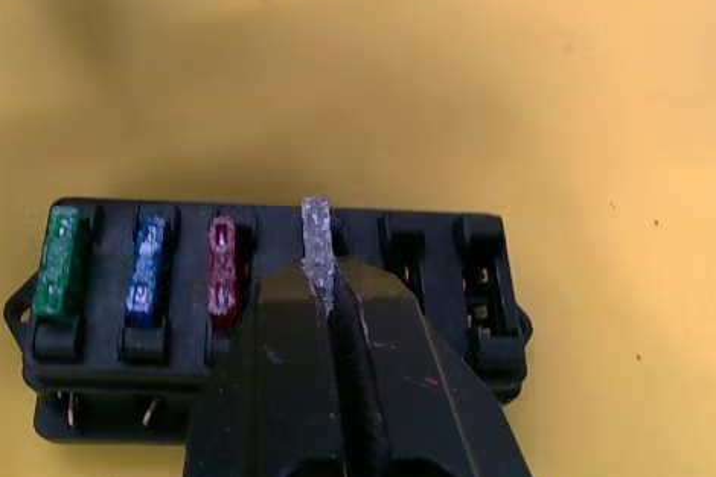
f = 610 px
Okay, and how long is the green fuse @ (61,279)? 2.1 centimeters.
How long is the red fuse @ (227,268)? 2.1 centimeters.
